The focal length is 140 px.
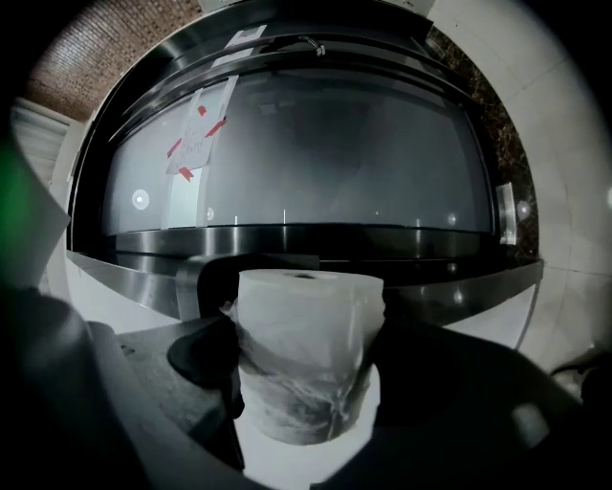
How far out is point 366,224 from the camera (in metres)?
0.371

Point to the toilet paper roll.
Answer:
(306,297)

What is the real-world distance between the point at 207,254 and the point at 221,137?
0.412m

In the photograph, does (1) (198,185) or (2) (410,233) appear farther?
(1) (198,185)

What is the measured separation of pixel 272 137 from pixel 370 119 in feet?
1.064

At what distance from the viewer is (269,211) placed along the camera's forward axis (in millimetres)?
392

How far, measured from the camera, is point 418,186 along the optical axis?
35.6 centimetres

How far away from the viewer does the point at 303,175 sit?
384 millimetres

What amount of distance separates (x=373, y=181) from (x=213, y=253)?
509 mm

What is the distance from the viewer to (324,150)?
377 mm

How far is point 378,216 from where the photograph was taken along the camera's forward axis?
0.368m

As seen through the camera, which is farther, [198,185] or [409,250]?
[198,185]

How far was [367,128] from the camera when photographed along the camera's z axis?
1.185ft

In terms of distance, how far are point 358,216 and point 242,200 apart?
334 mm

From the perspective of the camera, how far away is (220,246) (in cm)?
38.8

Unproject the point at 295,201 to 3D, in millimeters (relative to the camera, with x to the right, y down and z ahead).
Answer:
(-32, -118, 386)

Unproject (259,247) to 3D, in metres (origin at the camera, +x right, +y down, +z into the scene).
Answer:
(-0.127, 0.008, 0.379)
